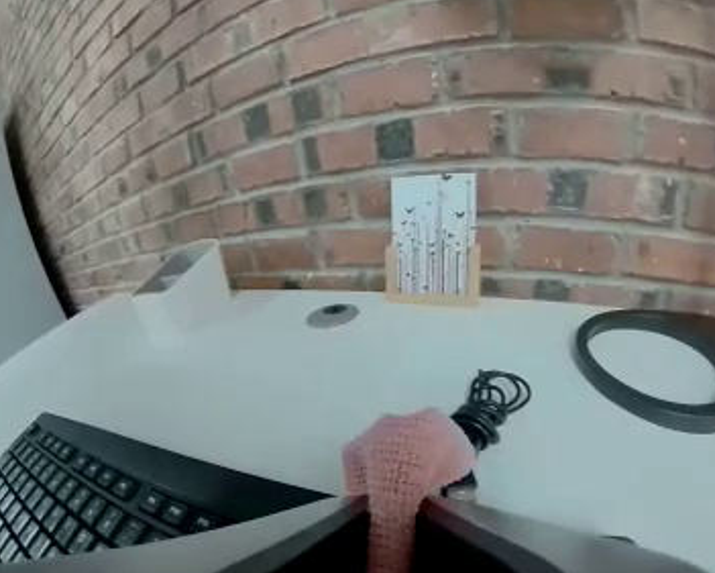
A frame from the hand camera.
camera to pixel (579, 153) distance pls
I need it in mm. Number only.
253
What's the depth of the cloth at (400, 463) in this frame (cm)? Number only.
8.9
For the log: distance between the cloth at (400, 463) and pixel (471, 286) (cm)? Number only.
25.0
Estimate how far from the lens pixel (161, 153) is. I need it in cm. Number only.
48.2
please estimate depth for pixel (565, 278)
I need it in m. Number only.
0.301
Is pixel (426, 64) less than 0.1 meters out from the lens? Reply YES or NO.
NO
